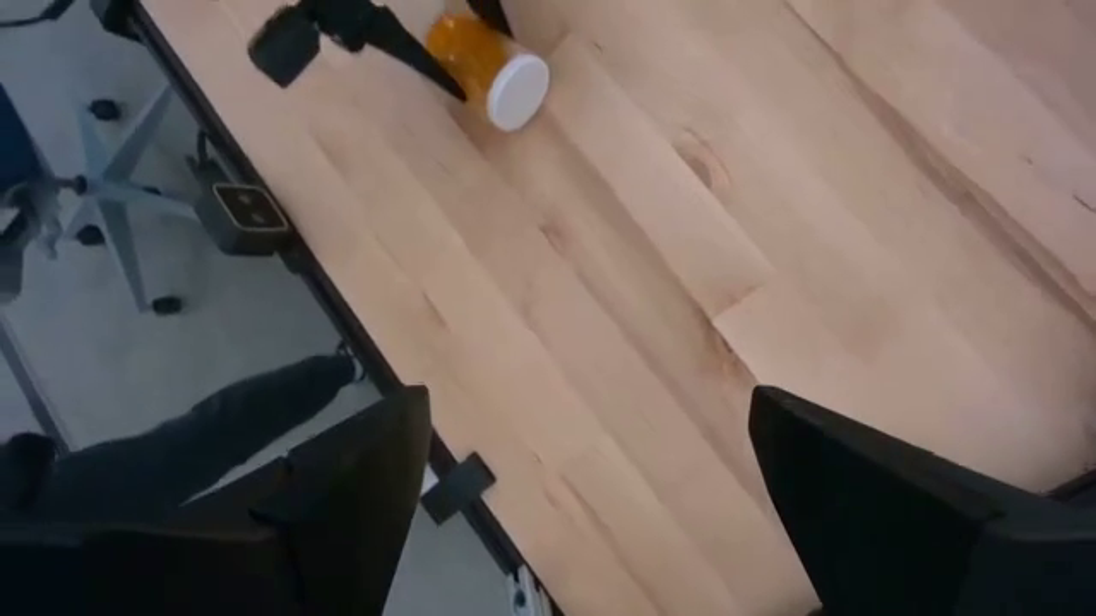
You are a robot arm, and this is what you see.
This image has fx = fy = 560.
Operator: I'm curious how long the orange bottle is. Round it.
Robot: around 3 inches
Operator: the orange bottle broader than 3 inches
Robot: no
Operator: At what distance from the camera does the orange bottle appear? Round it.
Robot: around 12 inches
